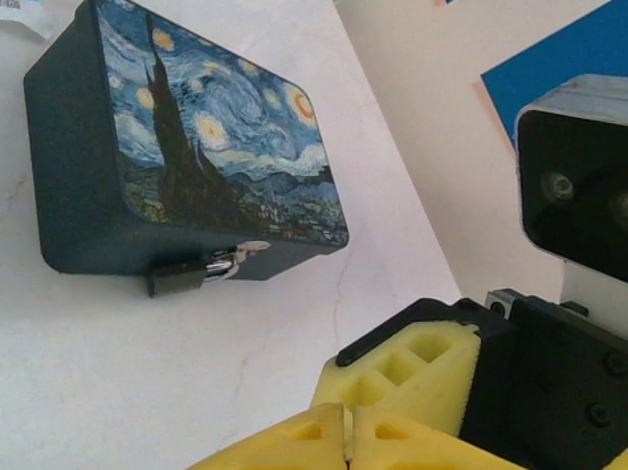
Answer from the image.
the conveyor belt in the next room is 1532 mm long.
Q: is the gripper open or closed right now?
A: it's closed
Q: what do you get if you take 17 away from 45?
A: 45 minus 17 is 28.
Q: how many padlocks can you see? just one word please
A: one
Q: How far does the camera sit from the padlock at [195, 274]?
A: around 0.292 metres
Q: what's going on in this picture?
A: a dark box with a swirly night sky painting on its lid sits padlocked on a pale surface, with a gripper's yellow fingers in front of it.
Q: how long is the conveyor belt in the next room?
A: 1532 mm
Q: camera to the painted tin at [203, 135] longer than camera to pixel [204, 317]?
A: no
